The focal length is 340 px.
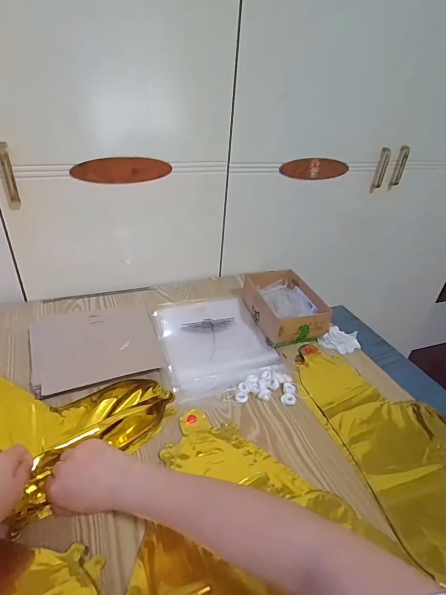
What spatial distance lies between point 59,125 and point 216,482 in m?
0.67

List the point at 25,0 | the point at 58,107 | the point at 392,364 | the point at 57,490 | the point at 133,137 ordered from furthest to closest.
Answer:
the point at 392,364 → the point at 133,137 → the point at 58,107 → the point at 25,0 → the point at 57,490

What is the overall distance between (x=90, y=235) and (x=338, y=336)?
56.8 cm

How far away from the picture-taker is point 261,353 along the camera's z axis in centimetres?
67.7

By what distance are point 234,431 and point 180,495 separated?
19.0 centimetres

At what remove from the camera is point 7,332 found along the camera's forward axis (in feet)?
2.17

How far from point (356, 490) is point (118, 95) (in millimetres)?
778

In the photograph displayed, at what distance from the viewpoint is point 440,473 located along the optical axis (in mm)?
497

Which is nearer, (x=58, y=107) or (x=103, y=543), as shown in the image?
(x=103, y=543)

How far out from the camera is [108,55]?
0.62 metres

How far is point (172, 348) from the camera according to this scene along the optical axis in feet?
2.23

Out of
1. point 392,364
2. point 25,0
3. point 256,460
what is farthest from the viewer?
point 392,364

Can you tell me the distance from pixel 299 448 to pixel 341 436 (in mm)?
76

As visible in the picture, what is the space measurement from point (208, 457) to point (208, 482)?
15.0 cm

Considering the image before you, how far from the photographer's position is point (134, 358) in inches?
24.51

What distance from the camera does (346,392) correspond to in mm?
615

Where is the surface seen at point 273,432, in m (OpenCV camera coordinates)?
(0.079, 0.209, 0.533)

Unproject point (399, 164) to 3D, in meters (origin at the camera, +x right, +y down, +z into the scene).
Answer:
(0.491, -0.369, 0.954)

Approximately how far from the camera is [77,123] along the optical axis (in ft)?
2.16

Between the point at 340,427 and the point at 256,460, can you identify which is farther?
the point at 340,427

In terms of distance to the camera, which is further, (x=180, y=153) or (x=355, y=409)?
(x=180, y=153)

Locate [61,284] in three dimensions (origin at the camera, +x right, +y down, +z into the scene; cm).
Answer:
(-36.2, -3.0, 76.8)

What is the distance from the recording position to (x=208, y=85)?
0.66 metres
